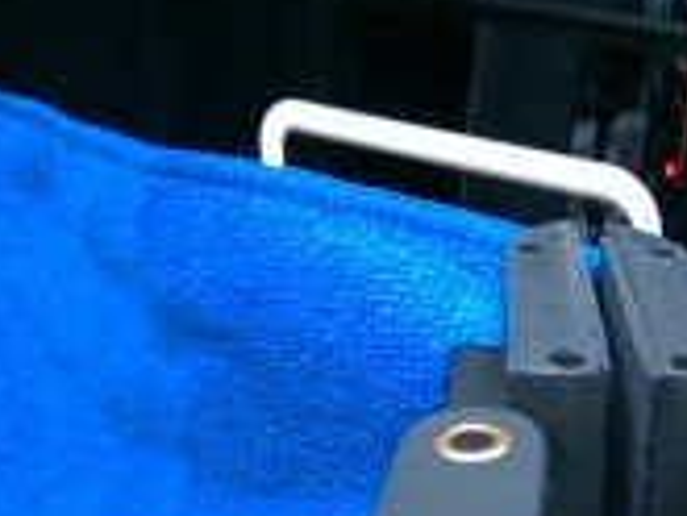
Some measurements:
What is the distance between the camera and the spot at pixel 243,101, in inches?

65.6

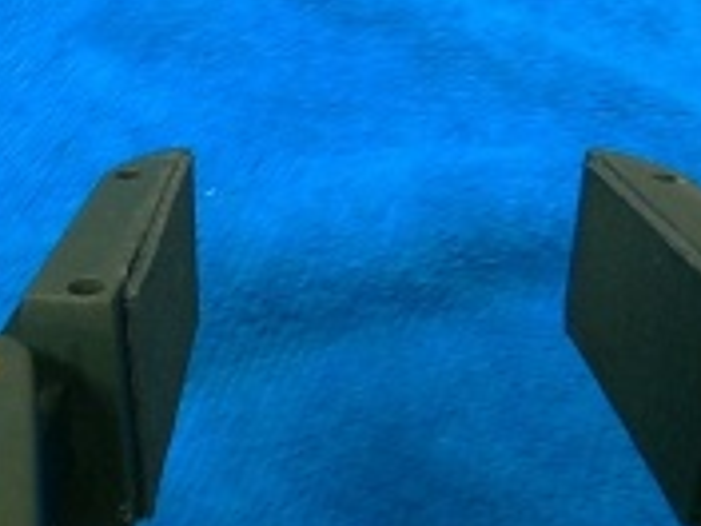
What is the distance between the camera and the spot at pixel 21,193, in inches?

6.3

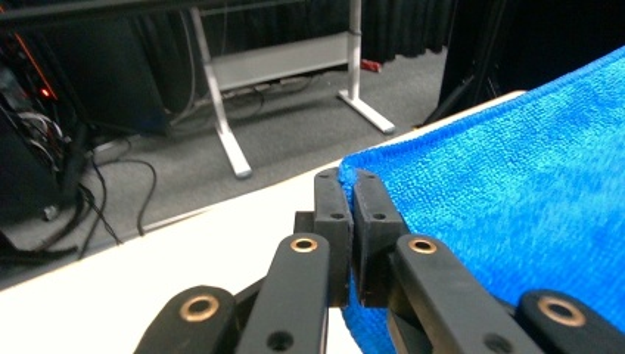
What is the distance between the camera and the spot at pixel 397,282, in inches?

2.9

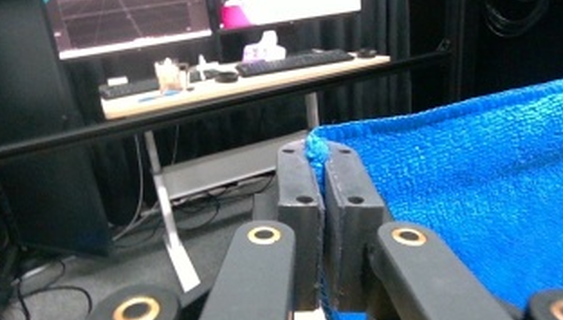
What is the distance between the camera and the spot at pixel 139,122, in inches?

37.5

